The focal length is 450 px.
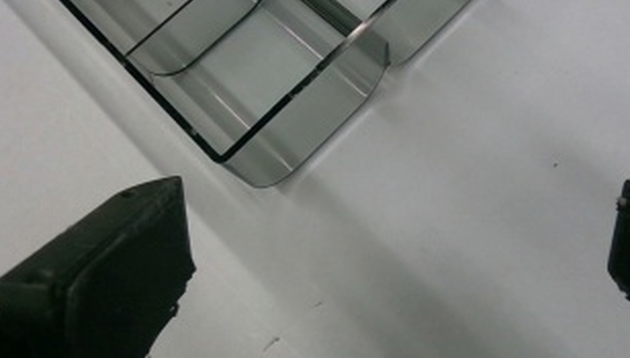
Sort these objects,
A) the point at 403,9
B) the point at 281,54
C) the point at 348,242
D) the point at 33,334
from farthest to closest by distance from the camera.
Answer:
1. the point at 281,54
2. the point at 348,242
3. the point at 403,9
4. the point at 33,334

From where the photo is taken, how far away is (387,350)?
0.447 ft

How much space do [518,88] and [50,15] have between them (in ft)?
0.633

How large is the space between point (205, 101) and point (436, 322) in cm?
11.3

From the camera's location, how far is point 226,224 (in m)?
0.157

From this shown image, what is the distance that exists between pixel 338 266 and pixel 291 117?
5.2cm

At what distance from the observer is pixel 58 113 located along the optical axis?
0.181 meters

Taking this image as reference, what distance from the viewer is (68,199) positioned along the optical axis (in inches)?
6.69

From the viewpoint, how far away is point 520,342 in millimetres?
130

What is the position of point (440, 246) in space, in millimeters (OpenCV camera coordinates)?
(41, 22, 142)

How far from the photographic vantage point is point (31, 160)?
177 millimetres

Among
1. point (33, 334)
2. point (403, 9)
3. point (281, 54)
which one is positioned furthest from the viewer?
point (281, 54)

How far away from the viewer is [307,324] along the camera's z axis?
143 millimetres

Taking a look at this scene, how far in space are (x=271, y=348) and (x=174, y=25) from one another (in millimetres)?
129

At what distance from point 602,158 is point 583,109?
19 millimetres

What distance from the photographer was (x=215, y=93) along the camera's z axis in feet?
0.560

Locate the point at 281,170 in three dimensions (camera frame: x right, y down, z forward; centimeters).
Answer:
(-1.1, -0.3, 15.2)

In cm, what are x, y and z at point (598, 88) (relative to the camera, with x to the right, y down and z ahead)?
(10.0, -3.2, 14.7)

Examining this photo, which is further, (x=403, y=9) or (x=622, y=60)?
(x=622, y=60)

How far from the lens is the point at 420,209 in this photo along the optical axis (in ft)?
0.479

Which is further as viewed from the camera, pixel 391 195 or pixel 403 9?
pixel 391 195

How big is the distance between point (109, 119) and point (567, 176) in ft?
0.549

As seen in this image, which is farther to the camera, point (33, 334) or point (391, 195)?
point (391, 195)
